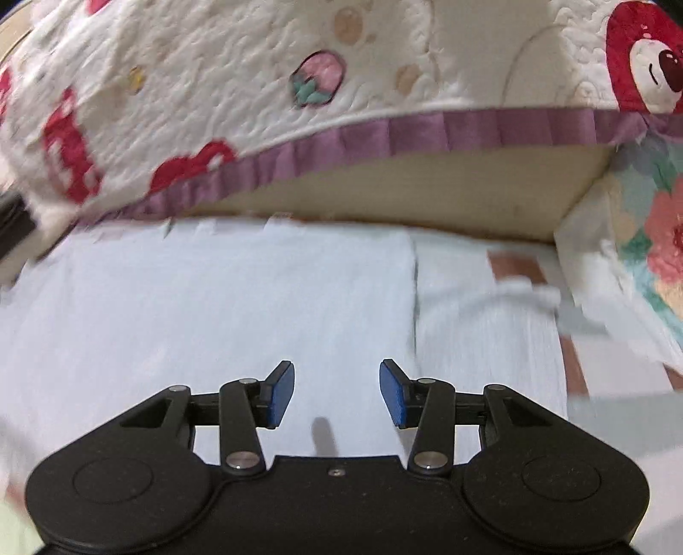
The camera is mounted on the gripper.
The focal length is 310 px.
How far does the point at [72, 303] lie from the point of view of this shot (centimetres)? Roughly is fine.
28 cm

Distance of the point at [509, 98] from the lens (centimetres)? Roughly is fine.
24 cm

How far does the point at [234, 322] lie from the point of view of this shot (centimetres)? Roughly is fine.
27 cm

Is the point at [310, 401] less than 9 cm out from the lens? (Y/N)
N

